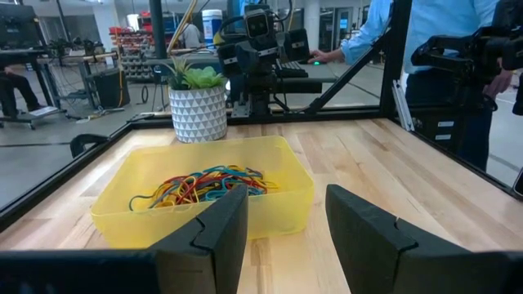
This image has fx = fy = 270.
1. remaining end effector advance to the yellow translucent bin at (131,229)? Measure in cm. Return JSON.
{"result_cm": 12.4}
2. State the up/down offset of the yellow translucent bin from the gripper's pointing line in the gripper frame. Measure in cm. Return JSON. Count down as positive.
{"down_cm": 11.1}
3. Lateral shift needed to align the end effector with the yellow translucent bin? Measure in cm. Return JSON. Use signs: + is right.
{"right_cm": -14.3}
